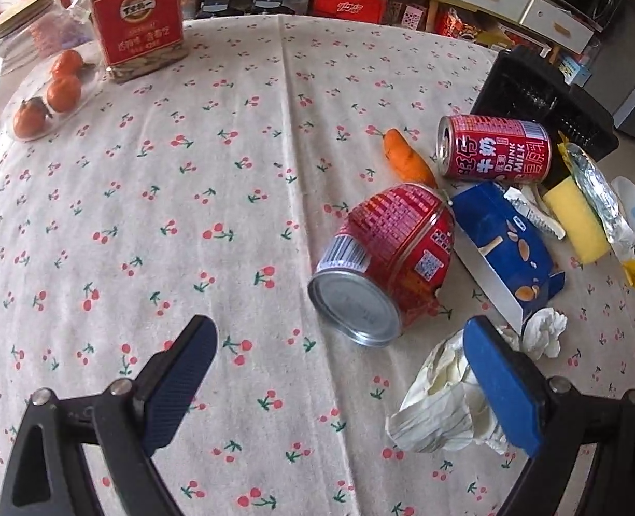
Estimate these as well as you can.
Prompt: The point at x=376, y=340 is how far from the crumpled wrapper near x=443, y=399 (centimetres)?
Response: 5.3

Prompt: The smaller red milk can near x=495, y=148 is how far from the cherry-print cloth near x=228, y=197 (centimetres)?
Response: 18.8

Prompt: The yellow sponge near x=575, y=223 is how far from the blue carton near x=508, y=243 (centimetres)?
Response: 5.2

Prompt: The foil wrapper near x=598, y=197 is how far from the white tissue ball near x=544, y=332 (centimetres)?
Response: 9.5

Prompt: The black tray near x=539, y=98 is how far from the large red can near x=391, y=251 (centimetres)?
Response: 16.8

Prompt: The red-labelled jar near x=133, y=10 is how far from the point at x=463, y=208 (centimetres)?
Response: 32.0

